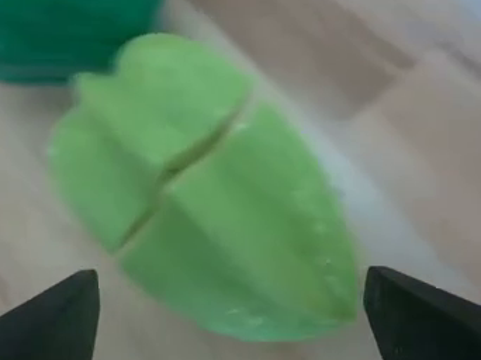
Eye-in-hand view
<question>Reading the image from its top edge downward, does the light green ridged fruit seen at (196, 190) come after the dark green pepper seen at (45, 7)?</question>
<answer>yes</answer>
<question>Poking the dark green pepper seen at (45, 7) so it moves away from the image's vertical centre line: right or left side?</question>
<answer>right</answer>
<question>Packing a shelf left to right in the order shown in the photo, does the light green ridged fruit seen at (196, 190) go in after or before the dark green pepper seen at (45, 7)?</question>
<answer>after</answer>
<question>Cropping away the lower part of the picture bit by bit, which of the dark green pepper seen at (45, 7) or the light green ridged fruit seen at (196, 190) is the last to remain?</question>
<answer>the dark green pepper</answer>
